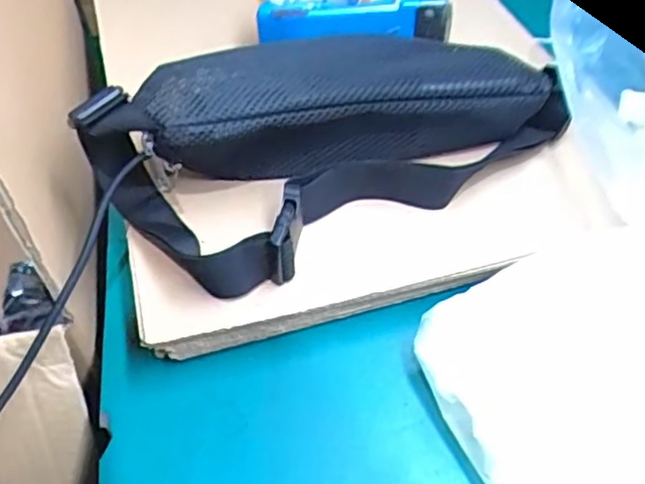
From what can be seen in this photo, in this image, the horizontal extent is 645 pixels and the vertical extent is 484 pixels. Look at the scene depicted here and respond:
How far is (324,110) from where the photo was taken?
428mm

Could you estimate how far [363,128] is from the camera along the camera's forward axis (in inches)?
17.78

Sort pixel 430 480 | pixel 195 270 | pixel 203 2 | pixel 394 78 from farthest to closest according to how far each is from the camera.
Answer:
1. pixel 203 2
2. pixel 394 78
3. pixel 195 270
4. pixel 430 480

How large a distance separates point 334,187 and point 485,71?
0.444 ft

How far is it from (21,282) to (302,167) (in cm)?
34.9

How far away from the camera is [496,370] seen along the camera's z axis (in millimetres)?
424

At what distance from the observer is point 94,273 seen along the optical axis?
0.479 m

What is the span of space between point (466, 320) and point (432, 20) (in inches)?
9.38

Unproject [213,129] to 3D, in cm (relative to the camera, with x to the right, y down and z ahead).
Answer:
(-6.7, -6.9, 41.3)

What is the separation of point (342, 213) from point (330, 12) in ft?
0.520

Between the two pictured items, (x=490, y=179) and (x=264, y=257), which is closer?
(x=264, y=257)

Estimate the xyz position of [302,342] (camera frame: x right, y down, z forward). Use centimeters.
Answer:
(-1.3, 6.3, 42.6)

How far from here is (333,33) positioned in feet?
1.642

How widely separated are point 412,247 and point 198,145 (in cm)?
15.7

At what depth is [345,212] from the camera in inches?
18.19

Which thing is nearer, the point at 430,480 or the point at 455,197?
the point at 430,480

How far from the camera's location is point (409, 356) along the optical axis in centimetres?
41.1

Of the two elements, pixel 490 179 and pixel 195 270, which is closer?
pixel 195 270

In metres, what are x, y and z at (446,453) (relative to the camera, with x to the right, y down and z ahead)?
(0.069, 0.117, 0.375)

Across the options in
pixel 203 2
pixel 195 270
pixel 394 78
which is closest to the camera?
pixel 195 270

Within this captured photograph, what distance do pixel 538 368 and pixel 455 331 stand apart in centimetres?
7.6

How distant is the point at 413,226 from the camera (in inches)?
18.17

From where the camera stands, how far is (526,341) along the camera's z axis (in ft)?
1.416
